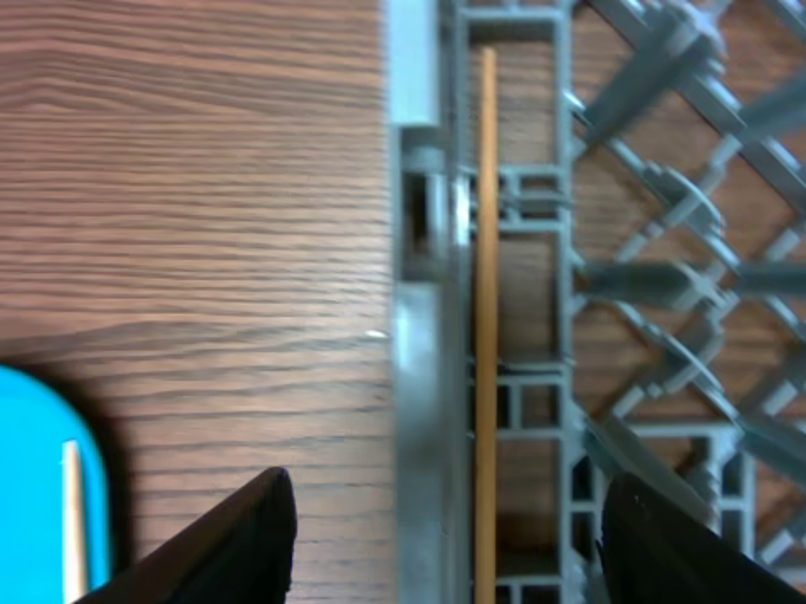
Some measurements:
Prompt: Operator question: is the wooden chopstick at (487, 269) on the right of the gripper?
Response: Yes

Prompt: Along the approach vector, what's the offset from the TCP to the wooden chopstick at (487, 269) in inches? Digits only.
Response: 4.0

